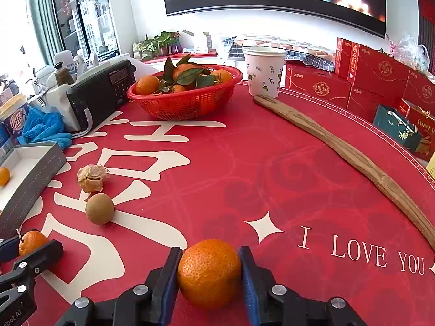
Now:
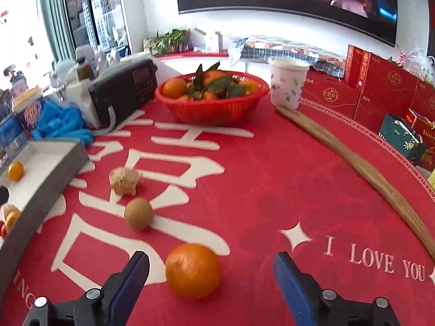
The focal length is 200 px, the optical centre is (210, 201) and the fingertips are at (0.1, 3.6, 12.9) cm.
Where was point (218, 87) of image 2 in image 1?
[187, 79]
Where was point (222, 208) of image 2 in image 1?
[183, 200]
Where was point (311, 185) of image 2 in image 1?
[285, 172]
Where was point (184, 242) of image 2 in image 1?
[142, 236]
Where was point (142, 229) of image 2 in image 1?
[103, 224]
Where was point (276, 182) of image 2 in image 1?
[246, 170]
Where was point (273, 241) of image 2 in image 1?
[236, 233]
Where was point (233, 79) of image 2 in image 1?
[205, 70]
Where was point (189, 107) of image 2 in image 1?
[157, 101]
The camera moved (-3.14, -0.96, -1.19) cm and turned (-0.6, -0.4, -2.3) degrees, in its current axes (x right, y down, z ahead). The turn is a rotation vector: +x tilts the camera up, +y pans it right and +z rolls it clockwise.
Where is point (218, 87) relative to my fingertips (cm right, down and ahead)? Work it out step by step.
In image 1: (187, 79)
Lens distortion: too large to triangulate
Depth by eye: about 22.7 cm
Right of the camera: about 1.0 cm
Down from the camera: about -14.6 cm
Offset = (right, down, depth) - fingertips = (1.0, -14.6, 22.7) - (0.1, 3.6, 12.9) = (0.9, -18.2, 9.8) cm
Between the fingers? no
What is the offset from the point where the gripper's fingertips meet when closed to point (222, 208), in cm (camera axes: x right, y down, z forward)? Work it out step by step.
In image 1: (183, 200)
Lens distortion: small
With the camera's turn undone = (183, 200) rotated by (0.6, 0.4, 2.3) degrees = (185, 197)
Shift in x = 185 - 222 = -37 px
Pixels from centre = 185 - 210 = -25 px
Depth = (focal length * move right - pixels from centre * move ahead) / shift = (200 * (-3.14) - (-25) * (-1.19)) / (-37) = (-628 - 29.75) / (-37) = -657.75 / (-37) = 17.8 cm
Right of the camera = (x - centre x) * depth / focal length = (222 - 210) * 17.8 / 200 = 1.1 cm
Down from the camera = (y - centre y) * depth / focal length = (208 - 201) * 17.8 / 200 = 0.6 cm
Offset = (right, down, depth) - fingertips = (1.1, 0.6, 17.8) - (0.1, 3.6, 12.9) = (1.0, -3.0, 4.9) cm
Between the fingers? no
